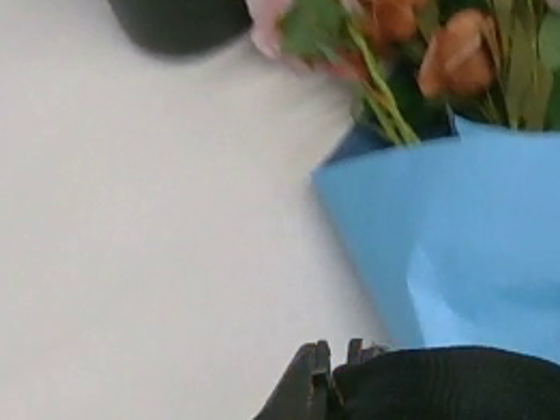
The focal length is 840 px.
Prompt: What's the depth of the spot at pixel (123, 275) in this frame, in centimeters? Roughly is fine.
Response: about 48 cm

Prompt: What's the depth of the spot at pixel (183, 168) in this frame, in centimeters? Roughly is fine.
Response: about 50 cm

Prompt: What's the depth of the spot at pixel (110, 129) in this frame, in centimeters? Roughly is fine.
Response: about 52 cm

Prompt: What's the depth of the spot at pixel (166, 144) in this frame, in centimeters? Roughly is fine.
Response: about 51 cm

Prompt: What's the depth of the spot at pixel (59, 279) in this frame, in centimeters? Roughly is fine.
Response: about 48 cm

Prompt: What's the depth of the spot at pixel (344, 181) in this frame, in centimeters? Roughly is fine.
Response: about 42 cm

